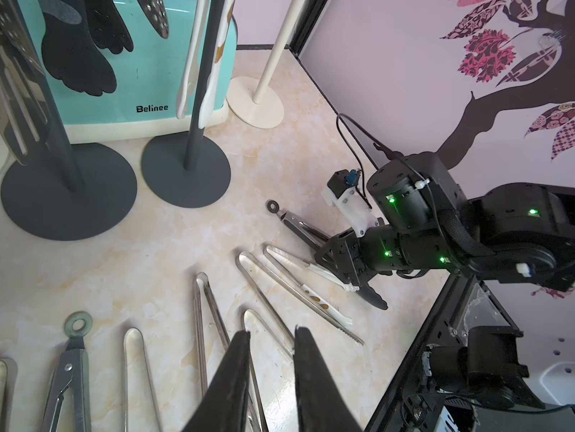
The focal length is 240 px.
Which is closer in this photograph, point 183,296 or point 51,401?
point 51,401

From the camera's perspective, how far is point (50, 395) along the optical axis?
0.689 feet

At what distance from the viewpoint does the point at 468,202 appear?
27.0 cm

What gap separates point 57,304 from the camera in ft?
0.80

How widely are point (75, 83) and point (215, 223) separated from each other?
23.4 cm

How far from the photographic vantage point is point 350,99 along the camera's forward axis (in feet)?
2.32

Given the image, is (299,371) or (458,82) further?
(458,82)

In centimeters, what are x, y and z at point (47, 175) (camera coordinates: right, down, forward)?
(-30.4, -4.8, 27.9)

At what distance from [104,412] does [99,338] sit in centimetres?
6.6

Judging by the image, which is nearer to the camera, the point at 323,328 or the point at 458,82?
the point at 323,328

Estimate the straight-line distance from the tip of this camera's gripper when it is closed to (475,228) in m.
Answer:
0.25

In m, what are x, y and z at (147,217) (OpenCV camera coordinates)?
(-0.198, 0.002, 0.324)

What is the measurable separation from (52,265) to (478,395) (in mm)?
574

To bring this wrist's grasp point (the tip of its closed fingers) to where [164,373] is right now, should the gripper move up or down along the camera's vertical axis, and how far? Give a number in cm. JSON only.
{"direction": "down", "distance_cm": 12.1}

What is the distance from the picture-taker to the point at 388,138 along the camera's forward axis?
0.68 meters

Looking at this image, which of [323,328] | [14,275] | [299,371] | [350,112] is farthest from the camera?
[350,112]

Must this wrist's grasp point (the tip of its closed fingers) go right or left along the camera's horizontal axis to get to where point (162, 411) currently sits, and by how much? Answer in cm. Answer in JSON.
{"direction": "left", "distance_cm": 13.0}

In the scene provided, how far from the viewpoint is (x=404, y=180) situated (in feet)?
0.81

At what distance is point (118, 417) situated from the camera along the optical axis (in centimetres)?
23.9

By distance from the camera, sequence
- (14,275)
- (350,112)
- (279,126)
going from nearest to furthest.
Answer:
(14,275), (279,126), (350,112)

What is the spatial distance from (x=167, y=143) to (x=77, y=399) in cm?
31.7

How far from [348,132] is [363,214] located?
36.9cm

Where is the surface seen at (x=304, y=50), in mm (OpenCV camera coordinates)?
(52, -480, 735)

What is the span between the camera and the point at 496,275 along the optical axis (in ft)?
0.78

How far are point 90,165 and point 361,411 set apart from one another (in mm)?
509

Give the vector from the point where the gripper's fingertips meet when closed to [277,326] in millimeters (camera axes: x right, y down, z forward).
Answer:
(-8, 103, 260)

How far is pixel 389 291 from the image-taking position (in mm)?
496
